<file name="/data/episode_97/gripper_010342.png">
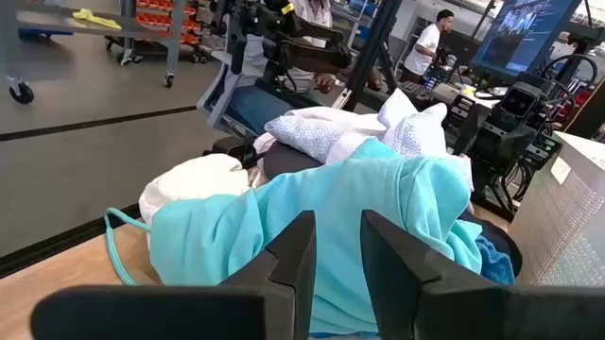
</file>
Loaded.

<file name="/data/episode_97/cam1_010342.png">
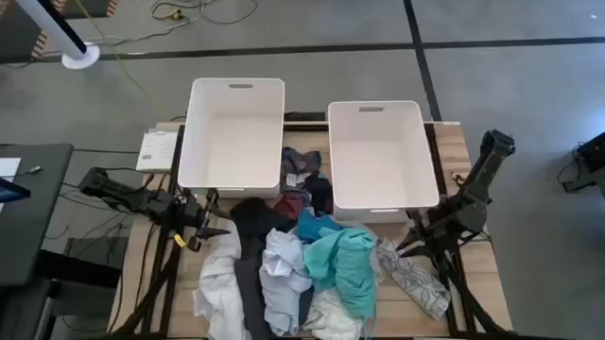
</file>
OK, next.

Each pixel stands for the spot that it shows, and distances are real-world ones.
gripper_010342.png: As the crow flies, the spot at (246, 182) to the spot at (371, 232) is 327 millimetres.
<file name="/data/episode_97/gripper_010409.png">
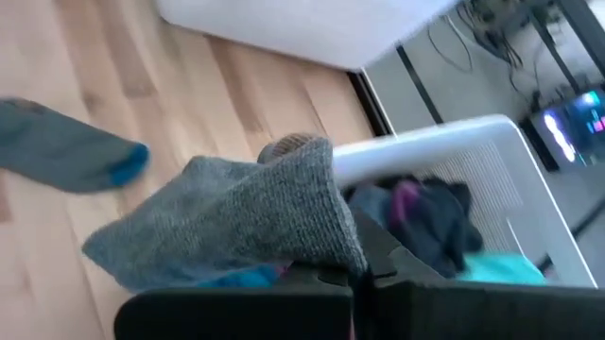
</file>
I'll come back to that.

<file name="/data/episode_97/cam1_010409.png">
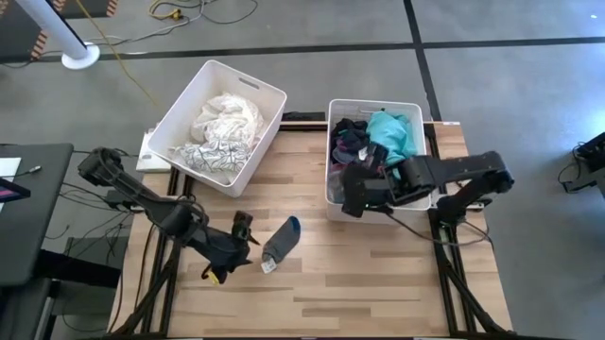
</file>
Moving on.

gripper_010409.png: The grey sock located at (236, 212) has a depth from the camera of 98 millimetres.
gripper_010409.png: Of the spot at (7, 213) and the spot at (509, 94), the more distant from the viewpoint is the spot at (509, 94).
